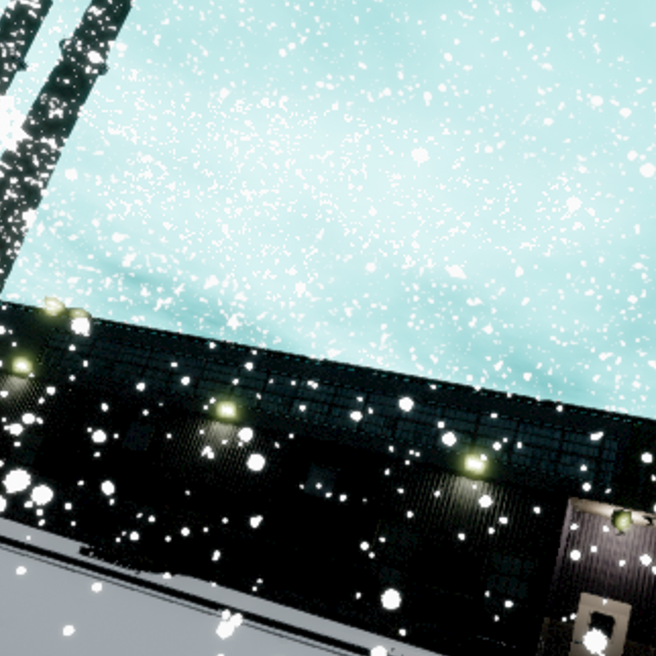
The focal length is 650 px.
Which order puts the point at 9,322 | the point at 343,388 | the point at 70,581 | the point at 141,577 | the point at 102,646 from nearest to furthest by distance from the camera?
1. the point at 102,646
2. the point at 70,581
3. the point at 141,577
4. the point at 343,388
5. the point at 9,322

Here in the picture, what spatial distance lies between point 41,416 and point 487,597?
1801 centimetres

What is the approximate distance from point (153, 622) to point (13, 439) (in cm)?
1616

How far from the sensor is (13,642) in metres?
8.95

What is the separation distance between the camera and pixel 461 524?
60.9 ft

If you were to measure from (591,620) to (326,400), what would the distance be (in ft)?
36.2

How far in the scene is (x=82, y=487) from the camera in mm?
24531

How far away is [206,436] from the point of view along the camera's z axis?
23423mm

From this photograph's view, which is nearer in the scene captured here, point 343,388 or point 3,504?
point 3,504

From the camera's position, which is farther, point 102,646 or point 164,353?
point 164,353

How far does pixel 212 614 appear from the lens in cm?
1585

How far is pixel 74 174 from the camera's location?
830cm

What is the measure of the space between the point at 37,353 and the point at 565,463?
20748mm

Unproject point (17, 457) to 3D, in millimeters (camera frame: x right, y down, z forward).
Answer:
(-11139, 5038, 26466)

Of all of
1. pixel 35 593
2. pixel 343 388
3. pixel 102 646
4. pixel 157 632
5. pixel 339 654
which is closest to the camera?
pixel 102 646

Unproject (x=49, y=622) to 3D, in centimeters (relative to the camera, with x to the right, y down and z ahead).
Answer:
(-421, 467, 1075)

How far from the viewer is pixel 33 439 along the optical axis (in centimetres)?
2656

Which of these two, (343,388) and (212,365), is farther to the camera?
(212,365)

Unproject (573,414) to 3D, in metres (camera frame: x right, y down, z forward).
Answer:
(7.47, 2.67, 18.59)

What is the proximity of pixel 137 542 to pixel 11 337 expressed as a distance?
11025 mm

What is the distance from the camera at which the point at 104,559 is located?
19.1 meters

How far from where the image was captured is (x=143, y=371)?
2592cm

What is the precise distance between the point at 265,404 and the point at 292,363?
1.67 metres
